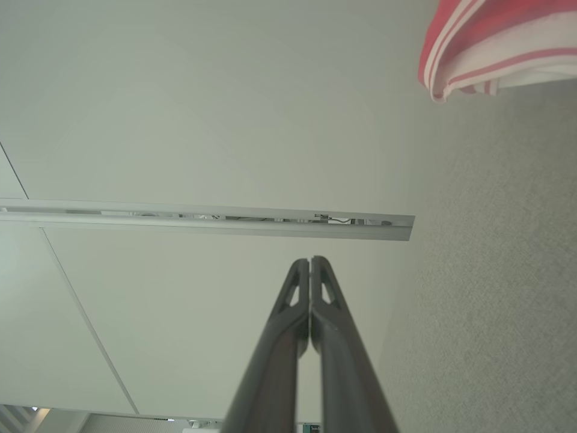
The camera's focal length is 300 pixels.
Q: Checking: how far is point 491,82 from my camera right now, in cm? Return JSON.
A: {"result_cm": 15.7}
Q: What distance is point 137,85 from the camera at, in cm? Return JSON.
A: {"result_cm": 44.2}
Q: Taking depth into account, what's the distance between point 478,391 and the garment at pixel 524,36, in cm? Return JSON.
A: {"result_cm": 24.2}
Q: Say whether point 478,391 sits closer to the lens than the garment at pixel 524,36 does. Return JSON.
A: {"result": false}
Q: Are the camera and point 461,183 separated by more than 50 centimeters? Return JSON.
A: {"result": false}
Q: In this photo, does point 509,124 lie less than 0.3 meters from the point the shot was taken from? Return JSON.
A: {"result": true}
